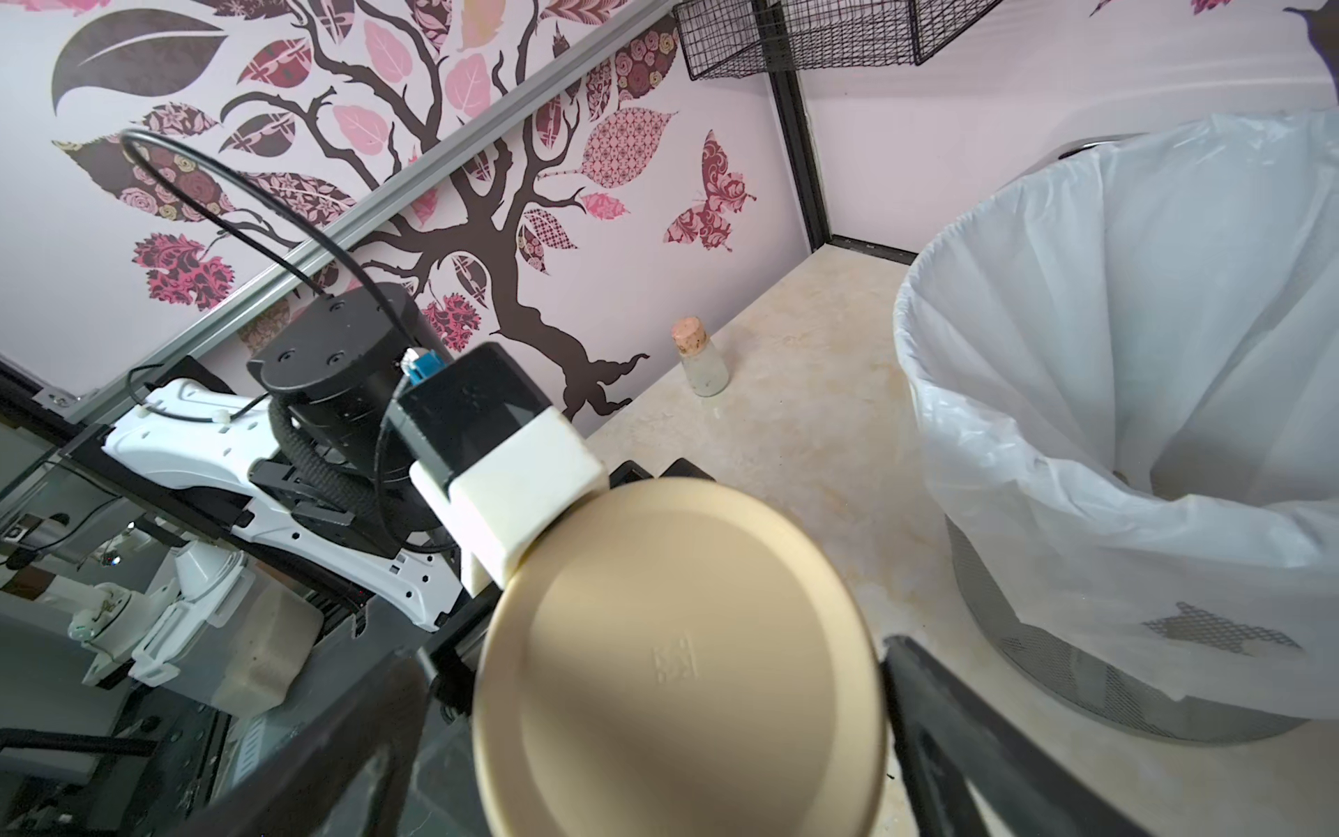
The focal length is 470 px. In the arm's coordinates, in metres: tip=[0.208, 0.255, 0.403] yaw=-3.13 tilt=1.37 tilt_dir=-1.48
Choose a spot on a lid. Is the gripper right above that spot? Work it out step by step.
Lid: at (681, 653)
Where the gripper would land: (655, 670)
Error right in the picture ≈ 0.007 m
Error up in the picture ≈ 0.001 m
Picture right, in the arm's axes = (cos(yaw), sin(yaw)) = (cos(-3.13), sin(-3.13)) = (-1.000, -0.012)
Picture up, in the arm's axes = (-sin(yaw), cos(yaw)) = (0.012, -1.000)
Move = error right × picture right + error up × picture up = 0.007 × (-1.000, -0.012) + 0.001 × (0.012, -1.000) = (-0.007, -0.001) m
Target = tip + move = (0.208, 0.255) + (-0.007, -0.001) = (0.201, 0.254) m
Length of the move = √((-0.007)² + (-0.001)²) = 0.007 m
Lined up (within 0.02 m)? 0.007 < 0.02, so yes
